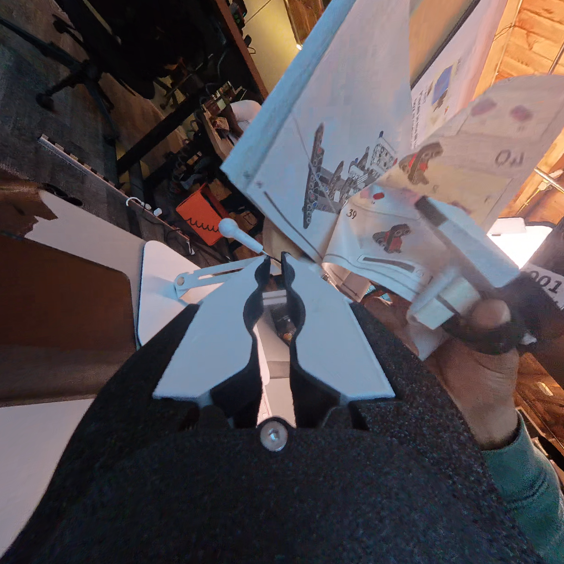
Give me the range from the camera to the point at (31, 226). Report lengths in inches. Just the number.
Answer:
7.3
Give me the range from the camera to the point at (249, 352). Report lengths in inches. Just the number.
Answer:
3.0
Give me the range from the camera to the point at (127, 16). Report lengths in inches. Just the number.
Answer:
52.6
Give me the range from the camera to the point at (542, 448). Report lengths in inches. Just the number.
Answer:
119.7
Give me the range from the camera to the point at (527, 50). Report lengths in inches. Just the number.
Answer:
92.8
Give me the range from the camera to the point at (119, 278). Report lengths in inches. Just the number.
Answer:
9.1
